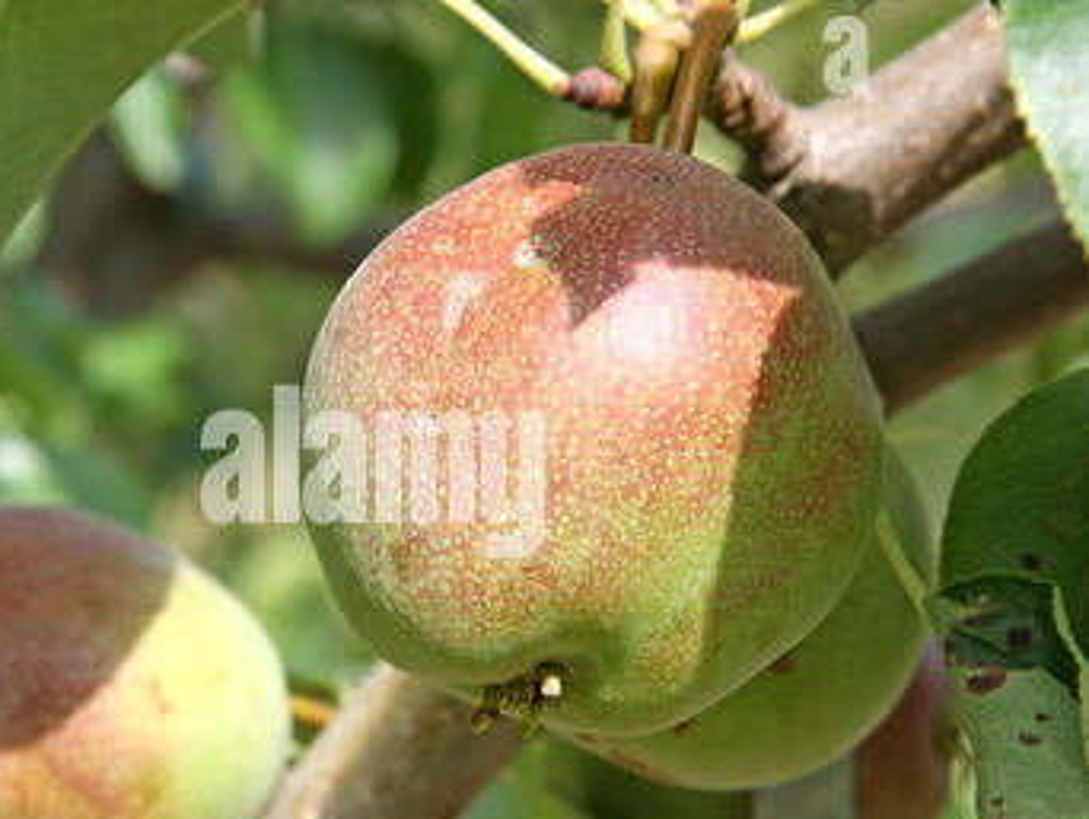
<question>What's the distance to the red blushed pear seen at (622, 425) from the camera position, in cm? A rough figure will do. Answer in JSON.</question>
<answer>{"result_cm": 30}</answer>
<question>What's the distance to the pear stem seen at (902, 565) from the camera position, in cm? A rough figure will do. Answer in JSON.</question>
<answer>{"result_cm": 34}</answer>
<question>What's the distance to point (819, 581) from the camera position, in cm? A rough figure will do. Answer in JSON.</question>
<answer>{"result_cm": 31}</answer>
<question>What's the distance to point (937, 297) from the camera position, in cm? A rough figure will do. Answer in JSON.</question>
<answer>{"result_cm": 39}</answer>
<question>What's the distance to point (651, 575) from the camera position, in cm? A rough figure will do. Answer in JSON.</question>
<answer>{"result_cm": 30}</answer>
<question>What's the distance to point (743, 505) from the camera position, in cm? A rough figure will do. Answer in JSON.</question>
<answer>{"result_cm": 31}</answer>
